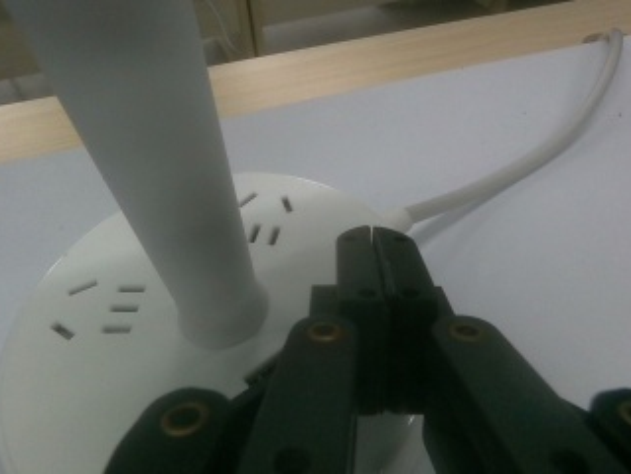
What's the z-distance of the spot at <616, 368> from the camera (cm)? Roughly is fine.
13 cm.
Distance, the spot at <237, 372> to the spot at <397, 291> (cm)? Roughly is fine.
5 cm.
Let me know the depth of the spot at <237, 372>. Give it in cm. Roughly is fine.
11 cm.
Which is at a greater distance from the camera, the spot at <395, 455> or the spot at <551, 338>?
The spot at <551, 338>.
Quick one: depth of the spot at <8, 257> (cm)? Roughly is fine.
17 cm.
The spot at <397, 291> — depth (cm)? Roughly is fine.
8 cm.
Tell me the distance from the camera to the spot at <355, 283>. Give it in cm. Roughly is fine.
8 cm.
